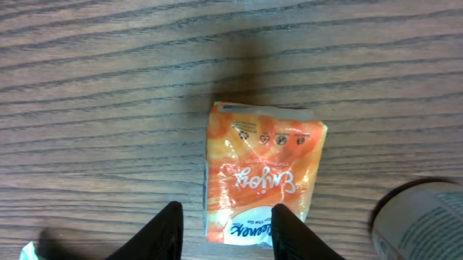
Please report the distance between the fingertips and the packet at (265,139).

approx 35 millimeters

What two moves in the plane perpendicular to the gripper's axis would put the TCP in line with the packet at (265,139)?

16 millimeters right; 24 millimeters up

